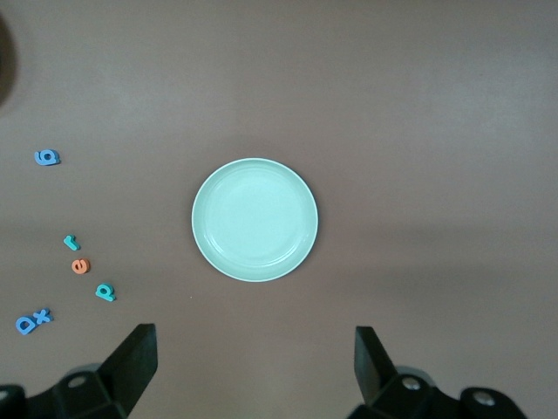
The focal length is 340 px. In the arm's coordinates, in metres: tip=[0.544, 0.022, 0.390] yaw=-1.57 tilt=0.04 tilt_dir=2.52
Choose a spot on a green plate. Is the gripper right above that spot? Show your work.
Green plate: pixel (255, 218)
Spot straight below the gripper: (277, 212)
Offset right in the picture ~ -0.037 m
Offset up in the picture ~ -0.010 m
Picture right, in the arm's axes = (cos(yaw), sin(yaw)) = (cos(-1.57), sin(-1.57)) = (0.001, -1.000)
Picture up, in the arm's axes = (-sin(yaw), cos(yaw)) = (1.000, 0.001)
Move = offset right * picture right + offset up * picture up = -0.037 * (0.001, -1.000) + (-0.010) * (1.000, 0.001) = (-0.010, 0.037) m
Goal = tip + move = (0.544, 0.022) + (-0.010, 0.037) = (0.534, 0.059) m
Distance to move = sqrt((-0.010)**2 + 0.037**2) = 0.038 m
Lined up (within 0.02 m)? 0.038 >= 0.02, so no
